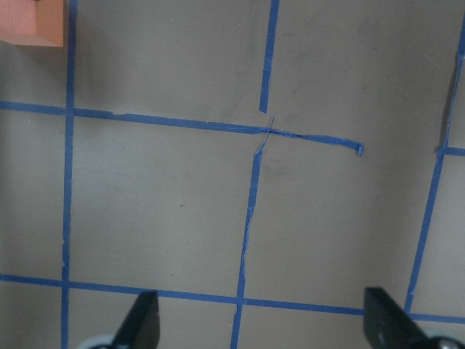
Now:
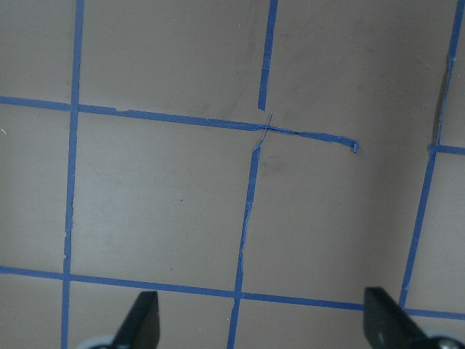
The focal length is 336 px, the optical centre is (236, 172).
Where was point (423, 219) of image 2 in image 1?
[430, 223]
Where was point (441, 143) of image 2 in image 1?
[449, 145]
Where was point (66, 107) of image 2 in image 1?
[61, 112]
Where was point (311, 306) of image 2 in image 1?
[314, 312]
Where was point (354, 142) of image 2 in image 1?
[359, 145]
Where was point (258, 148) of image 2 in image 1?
[260, 152]
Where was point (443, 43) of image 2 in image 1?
[452, 42]
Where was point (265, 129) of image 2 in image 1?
[267, 132]
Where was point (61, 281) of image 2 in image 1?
[60, 289]
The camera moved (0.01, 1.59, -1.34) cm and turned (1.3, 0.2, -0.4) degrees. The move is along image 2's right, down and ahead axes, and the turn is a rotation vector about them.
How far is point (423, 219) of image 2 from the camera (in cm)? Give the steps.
In image 1: (430, 223)
Lens distortion: small
With the camera's turn undone = (430, 223) rotated by (-1.3, -0.2, 0.4) degrees = (429, 232)
Disparity in y = 232 − 219 = 13 px
Pixels from centre = 232 − 172 = 60 px
Depth = (focal length × move down − pixels from centre × move ahead) / disparity = (336 × 1.59 − 60 × (-1.34)) / 13 = (534.24 − (-80.4)) / 13 = 614.64 / 13 = 47.3 cm
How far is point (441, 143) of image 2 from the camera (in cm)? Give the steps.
In image 1: (449, 145)
Lens distortion: small
With the camera's turn undone = (449, 145) rotated by (-1.3, -0.2, 0.4) degrees = (447, 154)
Disparity in y = 154 − 143 = 11 px
Pixels from centre = 154 − 172 = -18 px
Depth = (focal length × move down − pixels from centre × move ahead) / disparity = (336 × 1.59 − (-18) × (-1.34)) / 11 = (534.24 − 24.12) / 11 = 510.12 / 11 = 46.4 cm
